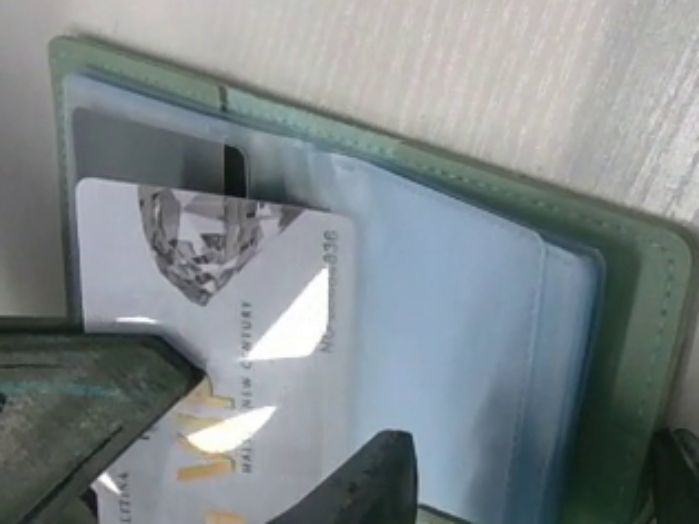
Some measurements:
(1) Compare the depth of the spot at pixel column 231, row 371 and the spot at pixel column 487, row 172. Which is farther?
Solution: spot at pixel column 231, row 371
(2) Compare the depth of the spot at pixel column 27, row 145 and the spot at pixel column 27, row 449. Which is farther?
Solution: spot at pixel column 27, row 145
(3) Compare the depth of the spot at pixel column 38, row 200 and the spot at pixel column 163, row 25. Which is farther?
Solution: spot at pixel column 38, row 200
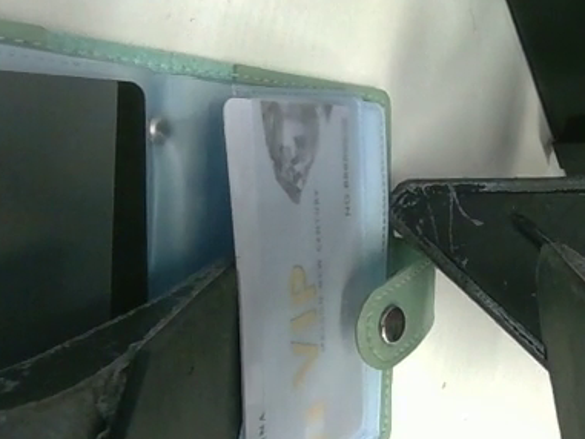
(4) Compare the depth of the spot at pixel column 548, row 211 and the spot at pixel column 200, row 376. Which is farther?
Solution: spot at pixel column 548, row 211
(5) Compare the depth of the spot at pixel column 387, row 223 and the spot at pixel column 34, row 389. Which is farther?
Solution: spot at pixel column 387, row 223
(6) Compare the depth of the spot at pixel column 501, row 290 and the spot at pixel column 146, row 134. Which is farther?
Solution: spot at pixel column 501, row 290
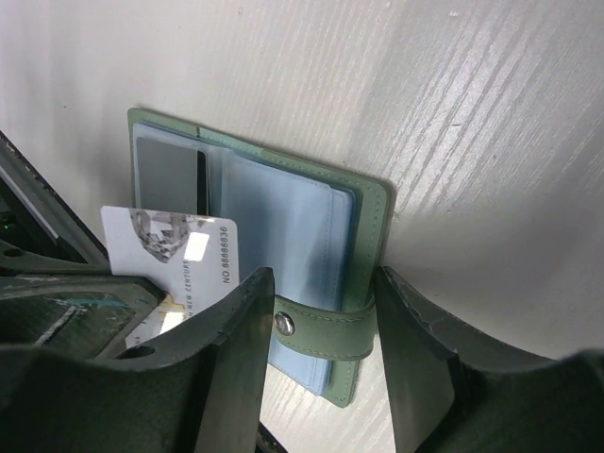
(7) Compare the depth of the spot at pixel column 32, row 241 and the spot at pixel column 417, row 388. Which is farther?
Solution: spot at pixel column 32, row 241
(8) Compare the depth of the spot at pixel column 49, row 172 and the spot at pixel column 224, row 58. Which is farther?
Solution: spot at pixel column 49, row 172
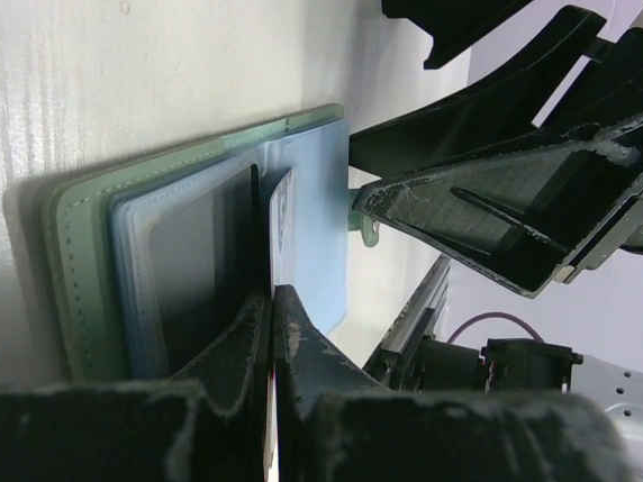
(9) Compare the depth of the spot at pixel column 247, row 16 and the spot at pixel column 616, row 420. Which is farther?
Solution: spot at pixel column 616, row 420
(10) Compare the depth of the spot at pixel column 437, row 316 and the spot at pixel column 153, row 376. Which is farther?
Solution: spot at pixel column 437, row 316
